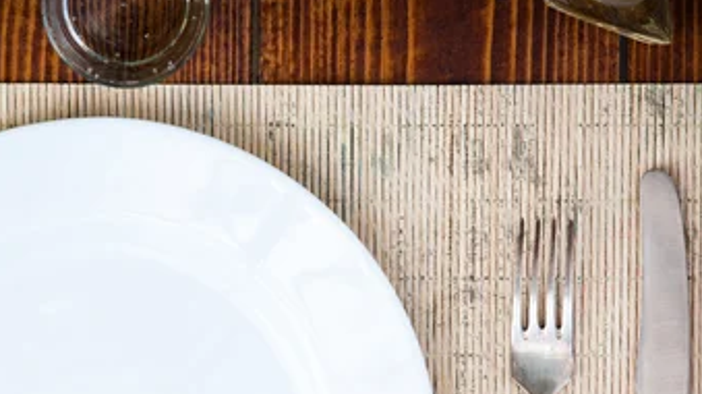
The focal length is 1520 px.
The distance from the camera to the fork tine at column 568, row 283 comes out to 0.606 m.
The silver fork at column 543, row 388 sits 0.606 m from the camera.
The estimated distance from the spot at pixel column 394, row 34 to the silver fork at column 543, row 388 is 0.156 m.
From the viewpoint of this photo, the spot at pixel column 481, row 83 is 0.619 m away.
